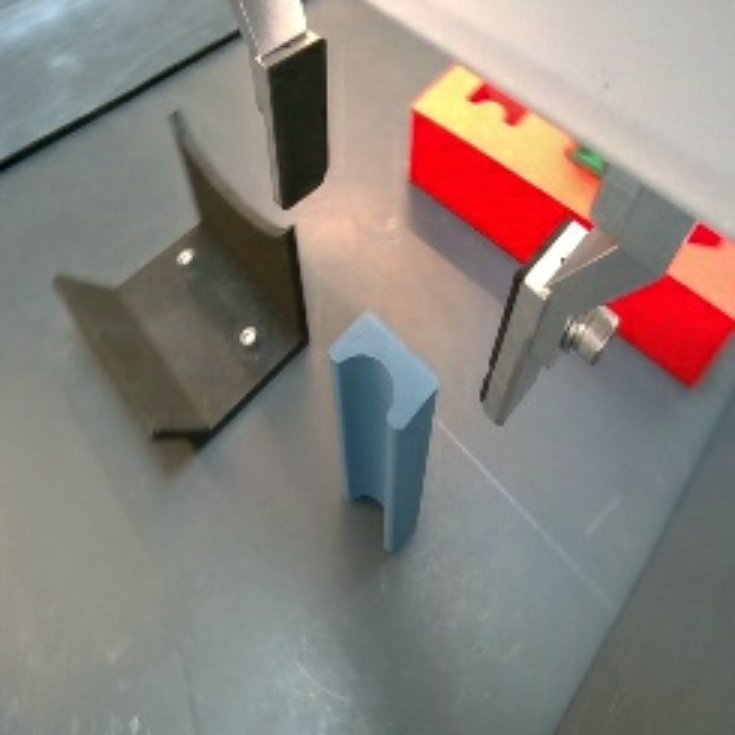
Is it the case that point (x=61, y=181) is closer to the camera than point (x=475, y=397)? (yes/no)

no

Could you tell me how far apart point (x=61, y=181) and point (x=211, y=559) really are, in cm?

~29.5 centimeters

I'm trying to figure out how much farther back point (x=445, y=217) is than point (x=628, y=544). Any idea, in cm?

~11.2 centimeters

